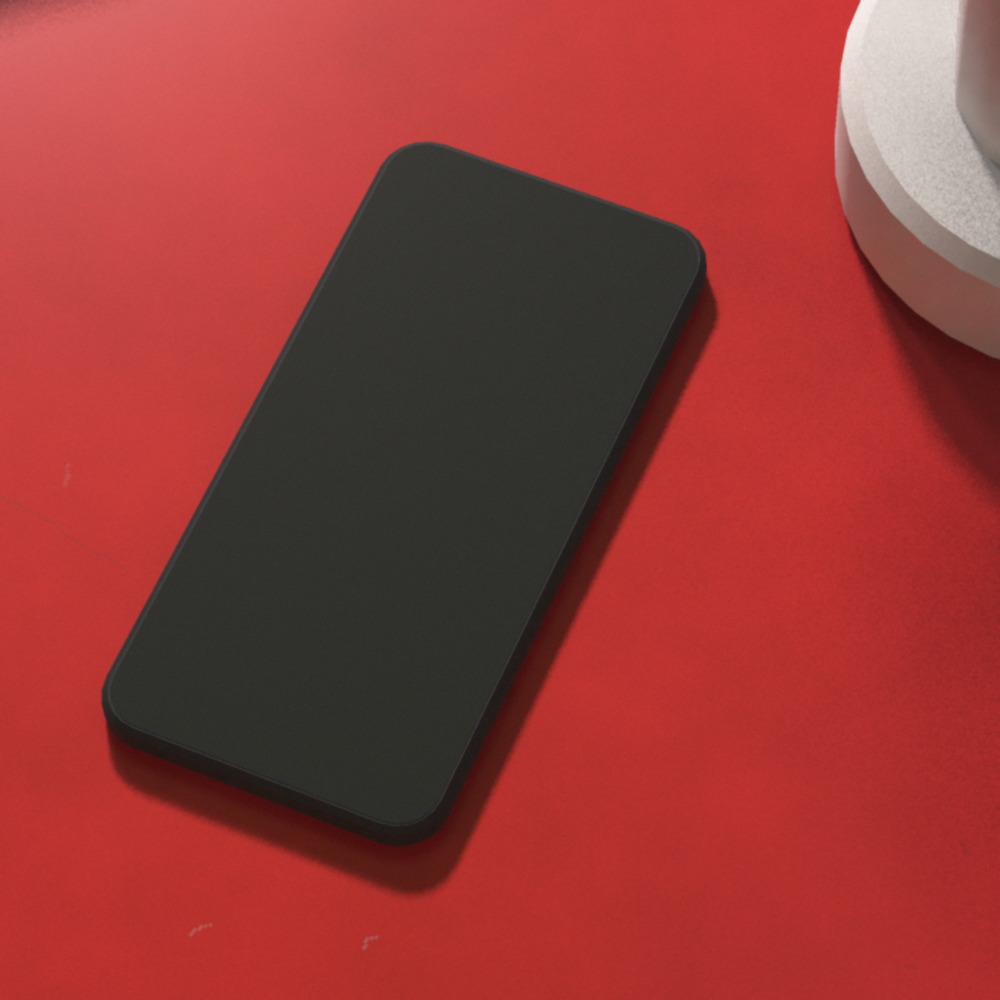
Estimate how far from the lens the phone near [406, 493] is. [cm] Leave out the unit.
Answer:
88.5
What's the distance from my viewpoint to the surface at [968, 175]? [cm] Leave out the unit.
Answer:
89.0
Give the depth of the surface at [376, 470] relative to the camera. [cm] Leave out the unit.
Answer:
88.8
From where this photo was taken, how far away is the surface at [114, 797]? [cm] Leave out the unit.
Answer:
85.9
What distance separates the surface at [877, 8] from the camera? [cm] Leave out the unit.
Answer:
91.3
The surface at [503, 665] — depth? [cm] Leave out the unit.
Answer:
86.4
